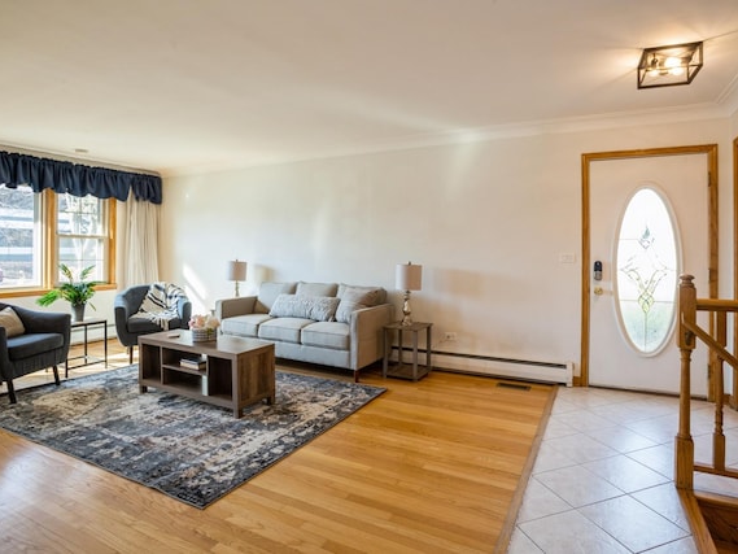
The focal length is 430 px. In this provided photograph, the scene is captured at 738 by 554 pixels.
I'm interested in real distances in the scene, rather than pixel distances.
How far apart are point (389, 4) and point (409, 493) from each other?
2.52 m

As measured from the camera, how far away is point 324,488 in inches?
90.9

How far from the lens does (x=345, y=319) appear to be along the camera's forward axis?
14.7 ft

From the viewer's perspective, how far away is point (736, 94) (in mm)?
3162

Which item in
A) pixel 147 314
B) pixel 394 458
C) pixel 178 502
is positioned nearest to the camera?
pixel 178 502

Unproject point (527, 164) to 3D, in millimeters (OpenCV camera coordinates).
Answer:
(1563, -1111, 4161)

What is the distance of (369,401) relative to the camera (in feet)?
11.9

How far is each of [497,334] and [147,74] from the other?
3.73m

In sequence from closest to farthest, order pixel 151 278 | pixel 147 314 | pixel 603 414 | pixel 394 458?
1. pixel 394 458
2. pixel 603 414
3. pixel 147 314
4. pixel 151 278

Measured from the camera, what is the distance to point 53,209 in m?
5.59

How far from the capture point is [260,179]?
5813mm

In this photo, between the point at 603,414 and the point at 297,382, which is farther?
the point at 297,382

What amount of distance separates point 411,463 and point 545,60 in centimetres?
269

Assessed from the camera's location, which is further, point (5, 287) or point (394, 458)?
point (5, 287)

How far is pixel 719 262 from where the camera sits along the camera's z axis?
11.4 ft

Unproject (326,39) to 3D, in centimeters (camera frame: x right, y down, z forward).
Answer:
(-25, -140, 254)

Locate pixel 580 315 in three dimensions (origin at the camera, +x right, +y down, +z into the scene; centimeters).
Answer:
(200, 37, 397)

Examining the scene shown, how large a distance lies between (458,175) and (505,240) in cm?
85

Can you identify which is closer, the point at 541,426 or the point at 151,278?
the point at 541,426

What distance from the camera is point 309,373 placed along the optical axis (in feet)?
14.8

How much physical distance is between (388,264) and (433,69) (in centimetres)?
237

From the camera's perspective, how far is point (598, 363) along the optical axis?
3.93 meters

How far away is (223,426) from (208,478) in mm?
713
